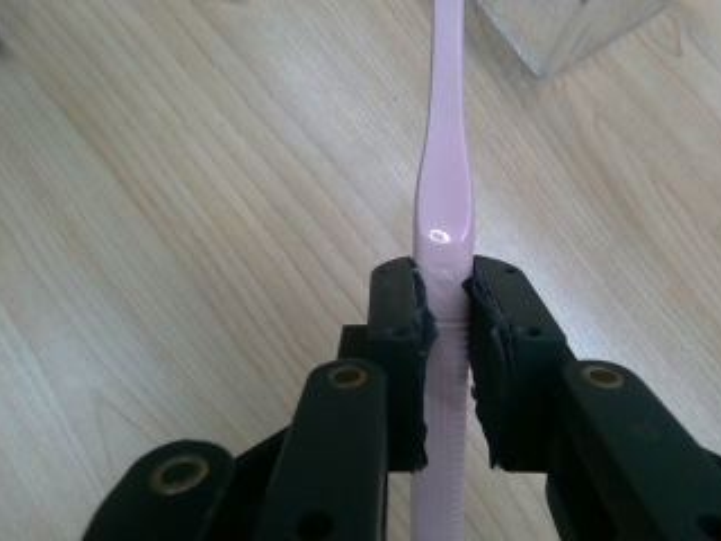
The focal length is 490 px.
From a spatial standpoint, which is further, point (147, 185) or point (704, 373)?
point (147, 185)

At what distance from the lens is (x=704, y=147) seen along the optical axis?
19.7cm

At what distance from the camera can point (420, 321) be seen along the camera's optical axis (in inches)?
3.29

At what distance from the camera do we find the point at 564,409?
68 millimetres

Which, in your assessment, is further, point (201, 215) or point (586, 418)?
point (201, 215)

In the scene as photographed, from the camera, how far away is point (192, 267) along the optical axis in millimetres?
208

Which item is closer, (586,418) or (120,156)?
(586,418)

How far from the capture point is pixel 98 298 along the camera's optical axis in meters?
0.209

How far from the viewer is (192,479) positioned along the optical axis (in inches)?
2.33

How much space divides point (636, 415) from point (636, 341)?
5.82 inches

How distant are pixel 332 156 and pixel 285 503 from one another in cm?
17.6

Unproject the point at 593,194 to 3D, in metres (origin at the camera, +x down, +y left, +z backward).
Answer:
(-0.032, -0.098, -0.198)

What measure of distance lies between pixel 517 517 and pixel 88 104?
24.8cm

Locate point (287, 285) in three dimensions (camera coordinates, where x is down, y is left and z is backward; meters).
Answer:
(0.006, 0.029, -0.203)

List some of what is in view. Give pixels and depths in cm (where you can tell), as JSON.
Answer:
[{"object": "pink toothbrush", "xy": [444, 170], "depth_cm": 10.1}, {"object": "clear plastic cup", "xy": [566, 28]}]

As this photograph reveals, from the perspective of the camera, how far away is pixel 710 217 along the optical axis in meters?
0.192

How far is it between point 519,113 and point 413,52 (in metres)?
0.054

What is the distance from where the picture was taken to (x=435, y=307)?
0.101 meters
